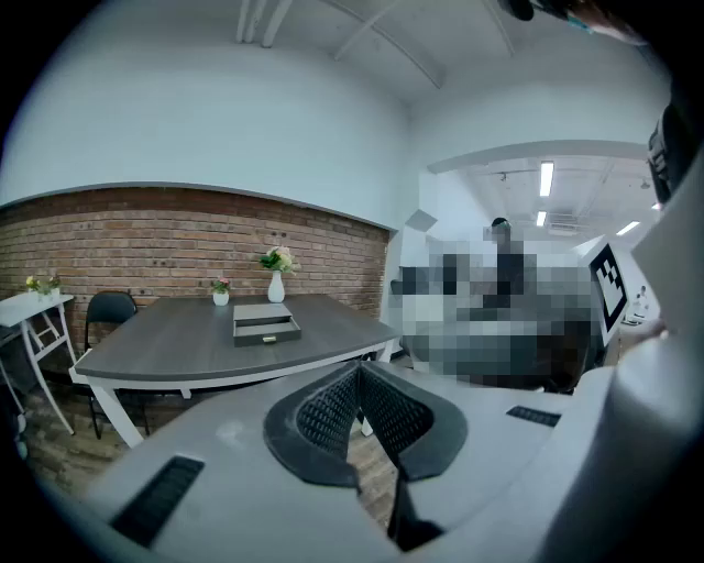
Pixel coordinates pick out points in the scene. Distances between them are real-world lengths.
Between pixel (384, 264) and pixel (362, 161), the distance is 104.8 cm.
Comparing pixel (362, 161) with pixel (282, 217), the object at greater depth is pixel (362, 161).
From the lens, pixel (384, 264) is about 179.0 cm away.
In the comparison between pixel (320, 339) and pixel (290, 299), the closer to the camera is pixel (320, 339).
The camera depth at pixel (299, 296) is 121.5 cm.
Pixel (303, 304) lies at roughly 102.7 cm from the camera.
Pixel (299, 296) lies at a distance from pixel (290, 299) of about 12.0 cm.
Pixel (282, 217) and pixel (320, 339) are 92.9 cm apart.
